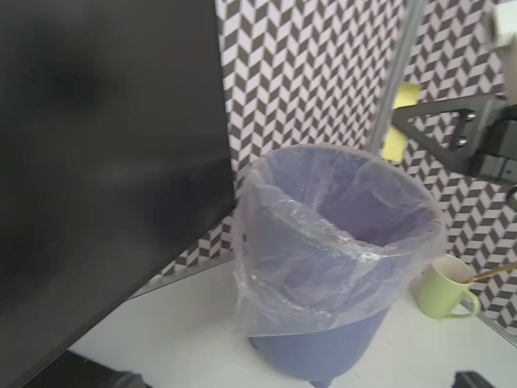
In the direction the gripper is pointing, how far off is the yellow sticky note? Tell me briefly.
255 mm from the fingertips.
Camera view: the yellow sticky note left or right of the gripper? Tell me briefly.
From what I can see, right.
